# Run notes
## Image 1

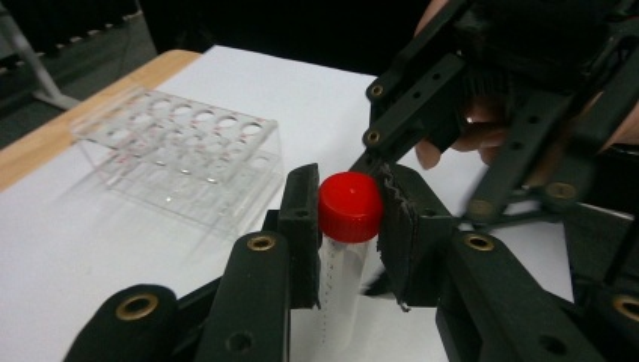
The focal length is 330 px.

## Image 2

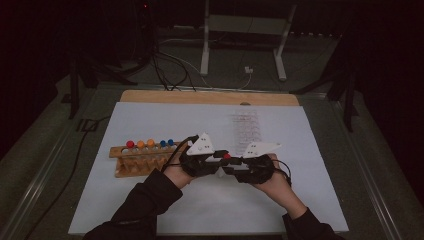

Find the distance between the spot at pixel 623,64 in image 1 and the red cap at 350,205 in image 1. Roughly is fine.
0.10 metres.
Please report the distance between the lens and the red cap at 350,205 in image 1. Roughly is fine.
0.09 metres.
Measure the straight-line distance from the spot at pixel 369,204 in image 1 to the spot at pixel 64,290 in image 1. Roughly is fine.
0.27 metres.
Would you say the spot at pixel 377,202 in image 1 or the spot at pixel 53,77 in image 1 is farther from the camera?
The spot at pixel 53,77 in image 1.
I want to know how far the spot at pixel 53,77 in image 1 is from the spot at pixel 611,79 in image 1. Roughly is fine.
2.21 metres.
